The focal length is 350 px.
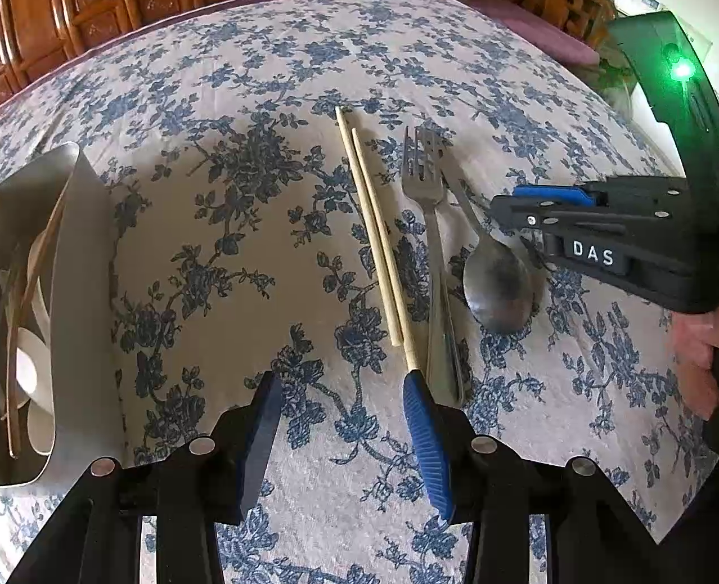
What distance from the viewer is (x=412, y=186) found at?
20.8 cm

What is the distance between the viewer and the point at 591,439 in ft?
0.464

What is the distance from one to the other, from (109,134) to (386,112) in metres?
0.250

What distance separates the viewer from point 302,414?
143 mm

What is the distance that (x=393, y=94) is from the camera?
26.3cm

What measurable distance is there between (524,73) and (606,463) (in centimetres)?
40.7

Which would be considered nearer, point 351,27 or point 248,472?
point 248,472

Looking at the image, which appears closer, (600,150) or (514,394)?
(514,394)

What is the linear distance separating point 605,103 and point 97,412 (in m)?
0.586

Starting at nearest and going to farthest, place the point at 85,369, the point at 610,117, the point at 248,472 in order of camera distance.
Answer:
the point at 248,472 → the point at 85,369 → the point at 610,117

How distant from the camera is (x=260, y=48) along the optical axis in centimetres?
30.6

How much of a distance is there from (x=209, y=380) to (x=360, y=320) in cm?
7.8

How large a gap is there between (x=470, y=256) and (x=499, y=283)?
0.023 m

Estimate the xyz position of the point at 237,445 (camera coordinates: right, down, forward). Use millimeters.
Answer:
(-31, 39, 78)

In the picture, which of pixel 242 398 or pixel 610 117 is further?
pixel 610 117

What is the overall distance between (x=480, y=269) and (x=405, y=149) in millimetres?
109

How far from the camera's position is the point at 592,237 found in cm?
11.0

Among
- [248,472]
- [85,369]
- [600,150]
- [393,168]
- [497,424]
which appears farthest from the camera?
[600,150]

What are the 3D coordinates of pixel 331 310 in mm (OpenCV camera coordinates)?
(-14, 9, 167)

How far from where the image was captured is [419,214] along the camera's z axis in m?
0.199

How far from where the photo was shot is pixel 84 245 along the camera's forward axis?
0.461ft

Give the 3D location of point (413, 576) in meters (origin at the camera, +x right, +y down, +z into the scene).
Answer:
(0.025, 0.123, 0.111)

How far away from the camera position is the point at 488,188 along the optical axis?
0.215 metres
